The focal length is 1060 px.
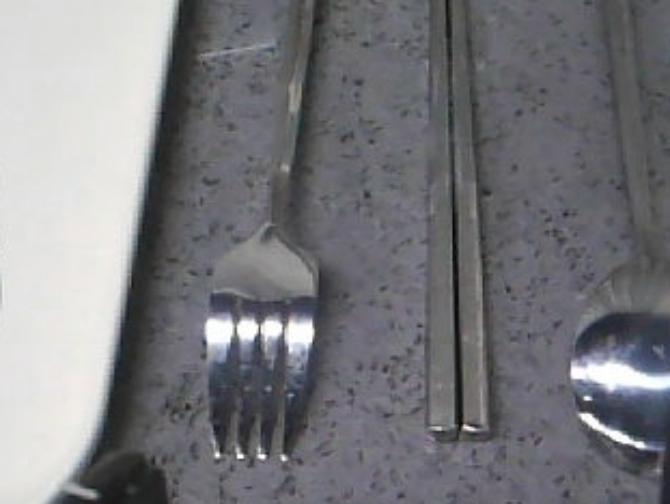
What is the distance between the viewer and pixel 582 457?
232mm

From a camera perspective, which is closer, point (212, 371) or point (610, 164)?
point (212, 371)

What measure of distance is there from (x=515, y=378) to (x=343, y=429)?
0.04m

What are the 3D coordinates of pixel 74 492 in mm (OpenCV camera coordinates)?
(-25, 23, 105)

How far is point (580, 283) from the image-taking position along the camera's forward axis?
0.25 metres

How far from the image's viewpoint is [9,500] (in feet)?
0.75

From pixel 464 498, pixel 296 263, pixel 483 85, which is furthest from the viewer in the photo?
pixel 483 85

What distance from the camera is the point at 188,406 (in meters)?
0.24

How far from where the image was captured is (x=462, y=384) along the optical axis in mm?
239

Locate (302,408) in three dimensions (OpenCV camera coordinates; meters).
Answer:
(-0.007, 0.035, 0.240)

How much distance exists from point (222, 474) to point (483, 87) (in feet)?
0.41

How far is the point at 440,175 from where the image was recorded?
0.879 feet

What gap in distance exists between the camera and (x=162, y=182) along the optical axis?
0.27m

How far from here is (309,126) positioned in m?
0.28

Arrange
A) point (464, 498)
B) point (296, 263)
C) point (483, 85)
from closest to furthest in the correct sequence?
point (464, 498) → point (296, 263) → point (483, 85)

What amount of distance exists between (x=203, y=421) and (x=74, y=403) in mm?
28

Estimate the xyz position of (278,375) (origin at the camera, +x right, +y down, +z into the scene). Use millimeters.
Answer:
(-12, 28, 239)

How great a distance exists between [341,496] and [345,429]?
1.5 centimetres

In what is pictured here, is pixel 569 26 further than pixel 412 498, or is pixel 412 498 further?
pixel 569 26

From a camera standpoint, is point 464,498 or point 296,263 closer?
point 464,498

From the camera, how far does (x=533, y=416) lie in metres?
0.24

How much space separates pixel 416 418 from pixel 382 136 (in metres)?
0.08

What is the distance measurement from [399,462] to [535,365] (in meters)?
0.04
